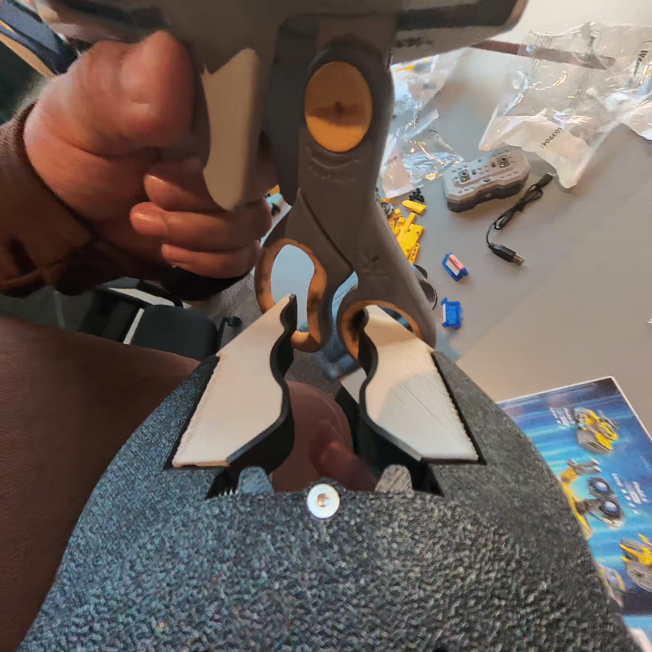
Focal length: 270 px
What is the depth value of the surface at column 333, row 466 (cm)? 20.4 cm
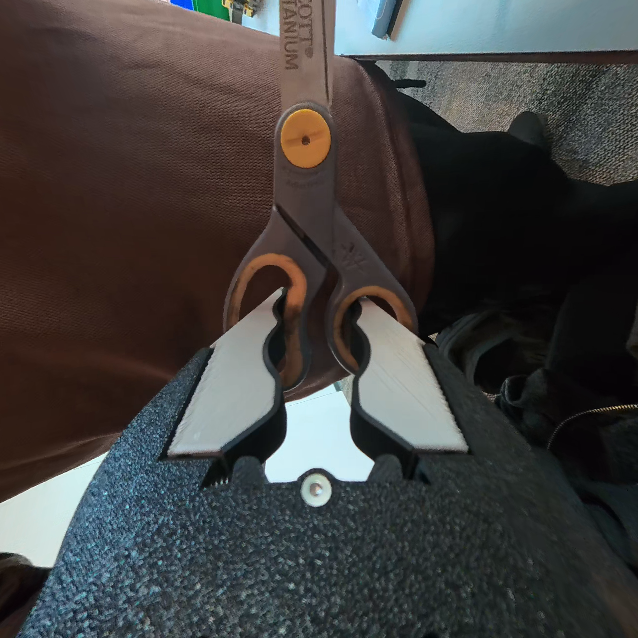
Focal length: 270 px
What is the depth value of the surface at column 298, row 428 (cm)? 189.4 cm
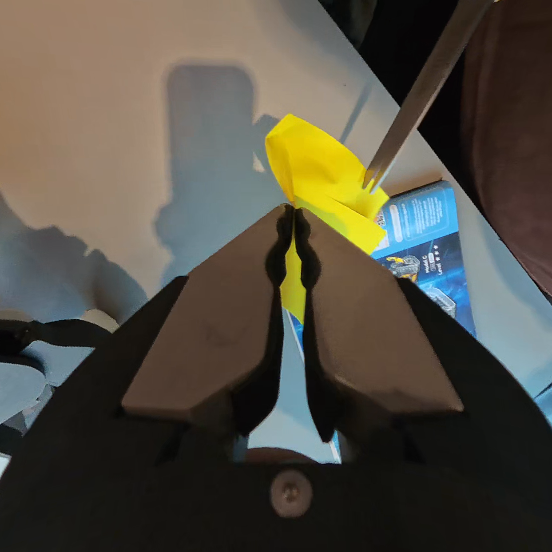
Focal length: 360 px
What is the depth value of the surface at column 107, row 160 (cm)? 20.5 cm
